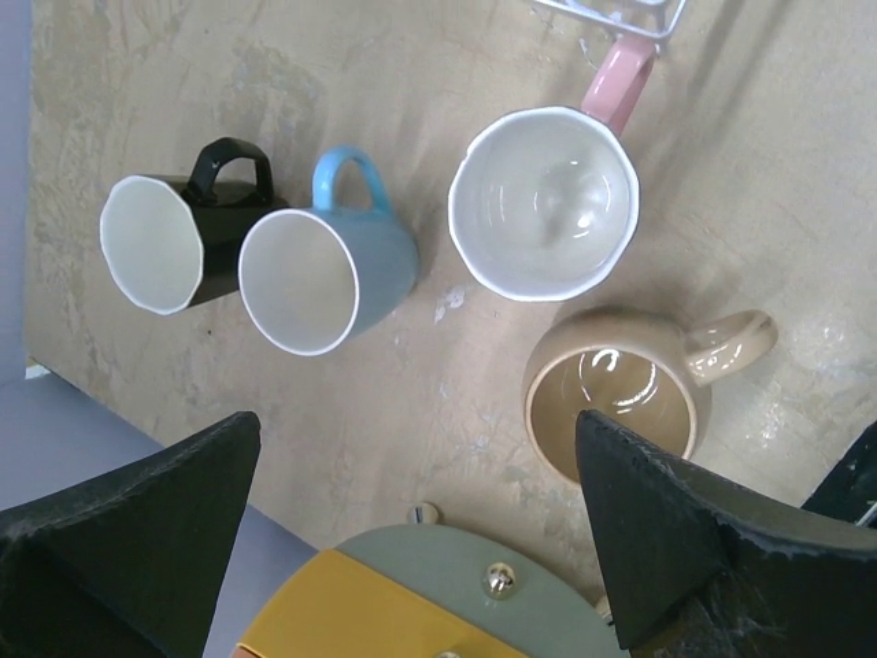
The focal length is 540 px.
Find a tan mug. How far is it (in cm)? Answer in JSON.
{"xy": [665, 362], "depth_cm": 25.2}
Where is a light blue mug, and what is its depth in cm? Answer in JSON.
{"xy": [326, 267], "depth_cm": 37.4}
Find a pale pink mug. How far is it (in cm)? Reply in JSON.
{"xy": [543, 199], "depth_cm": 33.7}
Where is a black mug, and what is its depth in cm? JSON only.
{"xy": [174, 232], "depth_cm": 32.1}
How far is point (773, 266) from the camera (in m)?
0.300
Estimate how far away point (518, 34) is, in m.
0.316
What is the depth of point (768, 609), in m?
0.062
